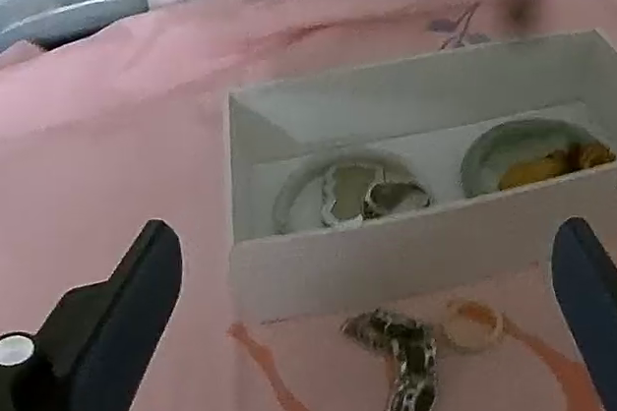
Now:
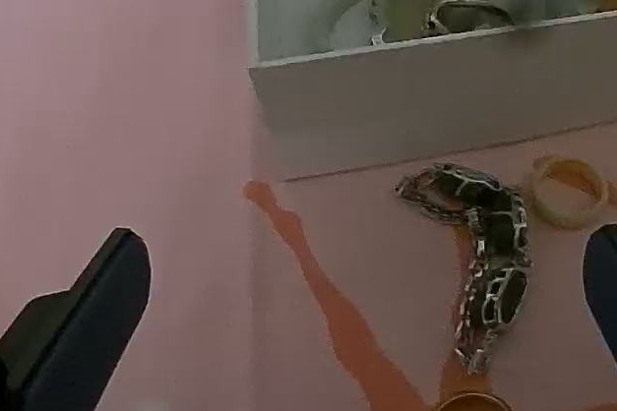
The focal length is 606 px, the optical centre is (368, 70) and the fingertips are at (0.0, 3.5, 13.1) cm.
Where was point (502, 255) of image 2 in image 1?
[416, 373]
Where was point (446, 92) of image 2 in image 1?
[371, 260]
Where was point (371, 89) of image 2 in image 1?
[321, 257]
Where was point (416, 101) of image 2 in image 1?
[350, 266]
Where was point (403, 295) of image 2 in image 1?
[346, 403]
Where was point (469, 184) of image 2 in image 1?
[392, 324]
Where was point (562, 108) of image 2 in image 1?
[465, 264]
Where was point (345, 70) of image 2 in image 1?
[302, 245]
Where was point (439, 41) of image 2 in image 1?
[369, 224]
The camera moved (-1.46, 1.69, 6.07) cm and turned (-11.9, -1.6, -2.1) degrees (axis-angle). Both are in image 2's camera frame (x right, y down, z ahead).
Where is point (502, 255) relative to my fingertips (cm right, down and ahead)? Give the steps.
In image 1: (416, 373)
Lens distortion: significant, but it mostly cancels in the depth
Corrected for the turn = (416, 373) rotated by (11.9, 1.6, 2.1) degrees = (421, 231)
Disparity in x = 421 − 502 = -81 px
Pixels from centre = 421 − 368 = 53 px
Depth = (focal length × move right − pixels from centre × move ahead) ÷ disparity = (606 × (-1.46) − 53 × 6.07) ÷ (-81) = (-884.76 − 321.71) ÷ (-81) = -1206.47 ÷ (-81) = 14.9 cm
Right of the camera ≈ 3.4 cm
Down from the camera ≈ 4.8 cm
From the fingertips = (right, down, depth) − fingertips = (3.4, 4.8, 14.9) − (0.0, 3.5, 13.1) = (3.4, 1.3, 1.8) cm
If I closed now, would that point be between the fingertips? maybe
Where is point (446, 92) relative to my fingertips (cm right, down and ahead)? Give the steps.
In image 1: (371, 260)
Lens distortion: small
Corrected for the turn = (371, 260) rotated by (11.9, 1.6, 2.1) degrees = (383, 129)
Disparity in x = 383 − 446 = -63 px
Pixels from centre = 383 − 368 = 15 px
Depth = (focal length × move right − pixels from centre × move ahead) ÷ disparity = (606 × (-1.46) − 15 × 6.07) ÷ (-63) = (-884.76 − 91.05) ÷ (-63) = -975.81 ÷ (-63) = 15.5 cm
Right of the camera = (x − centre x) × depth ÷ focal length = (446 − 368) × 15.5 ÷ 606 = 2.0 cm
Down from the camera = (y − centre y) × depth ÷ focal length = (92 − 70) × 15.5 ÷ 606 = 0.6 cm
From the fingertips = (right, down, depth) − fingertips = (2.0, 0.6, 15.5) − (0.0, 3.5, 13.1) = (2.0, -2.9, 2.4) cm
If I closed now, would that point be between the fingertips? no
